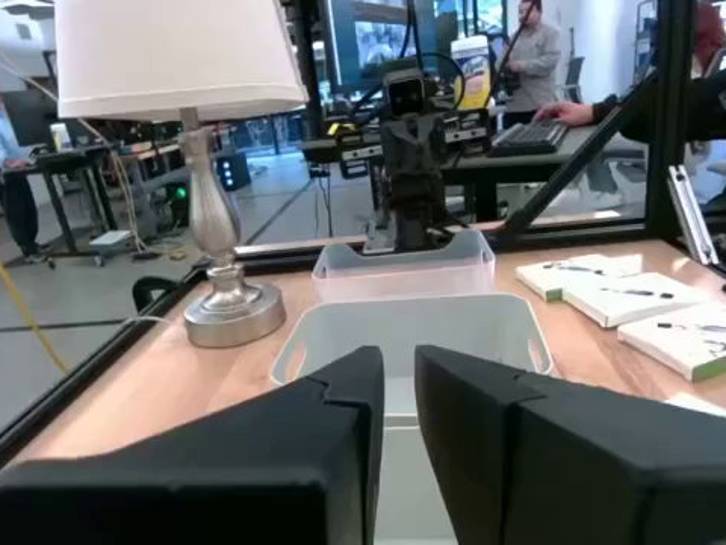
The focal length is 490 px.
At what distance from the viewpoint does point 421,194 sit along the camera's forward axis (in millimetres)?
754

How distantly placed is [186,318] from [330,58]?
0.897m

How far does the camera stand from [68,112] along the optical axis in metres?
0.450

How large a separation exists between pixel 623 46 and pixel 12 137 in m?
4.278

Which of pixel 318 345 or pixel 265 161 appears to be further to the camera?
pixel 265 161

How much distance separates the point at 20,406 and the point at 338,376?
2.652 metres

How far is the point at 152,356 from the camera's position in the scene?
22.74 inches

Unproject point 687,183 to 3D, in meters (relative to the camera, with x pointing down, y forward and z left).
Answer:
(-0.119, 0.668, -0.435)

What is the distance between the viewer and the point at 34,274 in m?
3.808

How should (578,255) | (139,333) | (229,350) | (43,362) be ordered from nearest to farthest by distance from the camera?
(229,350) < (139,333) < (578,255) < (43,362)

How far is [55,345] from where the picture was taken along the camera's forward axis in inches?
100.42

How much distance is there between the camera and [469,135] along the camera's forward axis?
24.37 inches

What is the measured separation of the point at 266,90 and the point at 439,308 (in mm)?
273

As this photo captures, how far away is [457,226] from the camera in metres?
0.874

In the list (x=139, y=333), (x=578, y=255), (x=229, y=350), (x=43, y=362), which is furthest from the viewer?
(x=43, y=362)

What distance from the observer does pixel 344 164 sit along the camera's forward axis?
62.9 centimetres

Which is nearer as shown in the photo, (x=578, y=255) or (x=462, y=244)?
(x=462, y=244)

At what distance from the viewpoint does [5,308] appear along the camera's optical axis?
333.8 cm

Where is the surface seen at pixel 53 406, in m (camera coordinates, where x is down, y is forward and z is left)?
(0.136, 0.483, 0.315)

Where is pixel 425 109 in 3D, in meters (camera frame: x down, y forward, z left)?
(-0.202, 0.612, -0.077)

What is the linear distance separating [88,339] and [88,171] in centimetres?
186.2

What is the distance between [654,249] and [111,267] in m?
3.884

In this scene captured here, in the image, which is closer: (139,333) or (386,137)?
(386,137)
